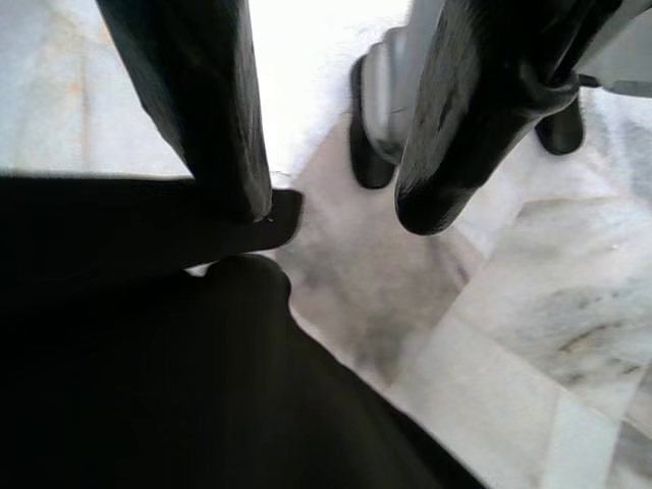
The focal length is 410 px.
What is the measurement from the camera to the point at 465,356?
643mm

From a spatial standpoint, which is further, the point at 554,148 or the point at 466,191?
the point at 554,148

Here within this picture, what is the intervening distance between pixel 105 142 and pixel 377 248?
42.6 cm

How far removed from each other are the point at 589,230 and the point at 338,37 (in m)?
0.488

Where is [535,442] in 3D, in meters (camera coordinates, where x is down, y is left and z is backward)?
(0.313, -0.339, -0.660)

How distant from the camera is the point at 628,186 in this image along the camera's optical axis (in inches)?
25.26

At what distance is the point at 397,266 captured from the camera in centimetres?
62.7

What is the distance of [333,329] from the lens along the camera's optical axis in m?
0.625

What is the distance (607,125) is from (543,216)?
0.561ft

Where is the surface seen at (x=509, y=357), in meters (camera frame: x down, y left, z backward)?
(0.171, -0.292, -0.649)

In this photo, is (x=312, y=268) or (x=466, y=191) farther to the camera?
(x=312, y=268)

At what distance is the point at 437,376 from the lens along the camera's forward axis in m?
0.641

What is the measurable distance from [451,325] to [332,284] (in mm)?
198

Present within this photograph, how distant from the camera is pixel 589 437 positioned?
66.7cm

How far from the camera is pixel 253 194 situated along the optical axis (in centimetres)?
8.9

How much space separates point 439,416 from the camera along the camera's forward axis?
644 mm

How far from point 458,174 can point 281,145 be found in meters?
0.553

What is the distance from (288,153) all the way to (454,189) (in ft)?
1.793

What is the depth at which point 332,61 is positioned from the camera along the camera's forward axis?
0.597 metres

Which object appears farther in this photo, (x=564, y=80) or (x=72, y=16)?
(x=72, y=16)

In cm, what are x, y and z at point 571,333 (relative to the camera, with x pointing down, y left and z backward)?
(13.5, -39.3, -65.4)
